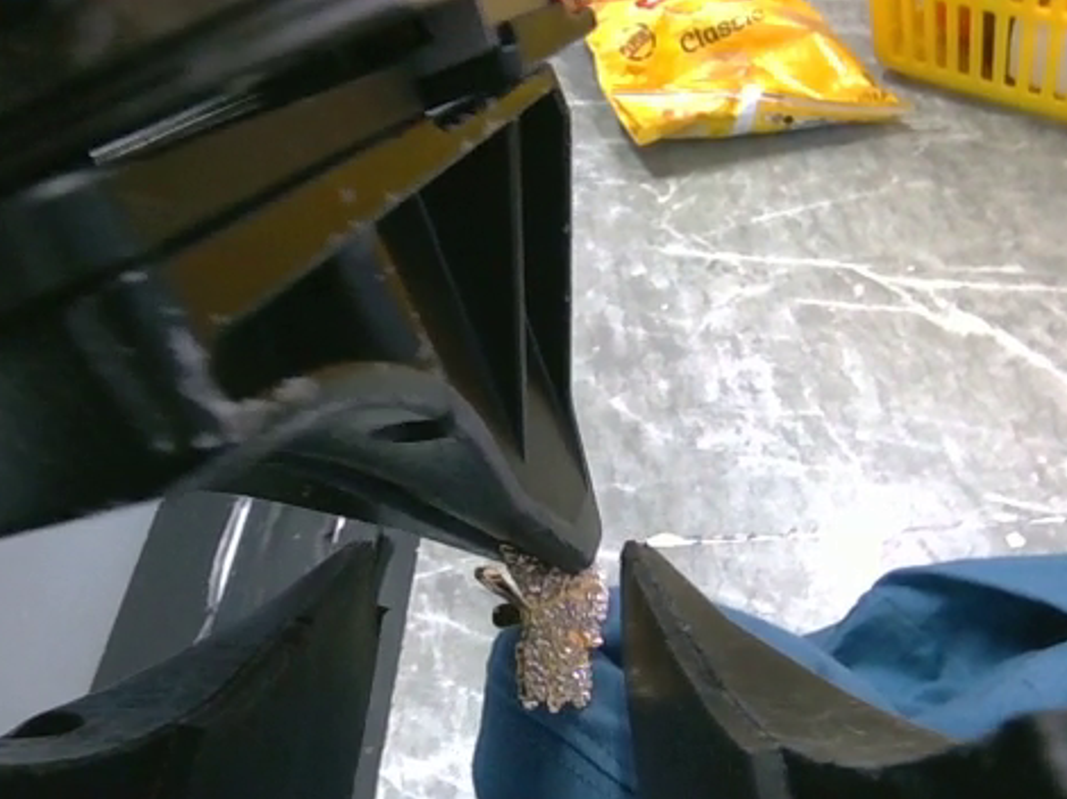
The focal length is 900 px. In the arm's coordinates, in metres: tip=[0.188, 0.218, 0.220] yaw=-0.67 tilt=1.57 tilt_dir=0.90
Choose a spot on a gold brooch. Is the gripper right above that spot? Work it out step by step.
Gold brooch: at (559, 604)
Where the gripper would land: (495, 561)
Error right in the image: about 0.010 m
Error up in the image: about -0.004 m
Image right, in the arm's axes = (cos(yaw), sin(yaw)) = (cos(-0.67), sin(-0.67)) = (0.784, -0.621)
Image up, in the arm's axes = (-sin(yaw), cos(yaw)) = (0.621, 0.784)
Move = error right * image right + error up * image up = 0.010 * (0.784, -0.621) + (-0.004) * (0.621, 0.784) = (0.005, -0.009) m
Target = tip + move = (0.188, 0.218) + (0.005, -0.009) = (0.193, 0.209) m
Length of the move = sqrt(0.005^2 + (-0.009)^2) = 0.010 m
Lined up (within 0.02 m)? 0.010 < 0.02, so yes
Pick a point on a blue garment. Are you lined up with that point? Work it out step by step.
Blue garment: at (961, 648)
Where the gripper would land: (495, 561)
Error right in the image: about 0.117 m
Error up in the image: about 0.066 m (measured in the arm's xy plane; from this camera angle, the point appears below the landing spot)
Image right, in the arm's axes = (cos(yaw), sin(yaw)) = (cos(-0.67), sin(-0.67)) = (0.784, -0.621)
Image up, in the arm's axes = (-sin(yaw), cos(yaw)) = (0.621, 0.784)
Move = error right * image right + error up * image up = 0.117 * (0.784, -0.621) + 0.066 * (0.621, 0.784) = (0.133, -0.021) m
Target = tip + move = (0.188, 0.218) + (0.133, -0.021) = (0.321, 0.197) m
Length of the move = sqrt(0.133^2 + (-0.021)^2) = 0.135 m
Lined up (within 0.02 m)? 0.135 >= 0.02, so no
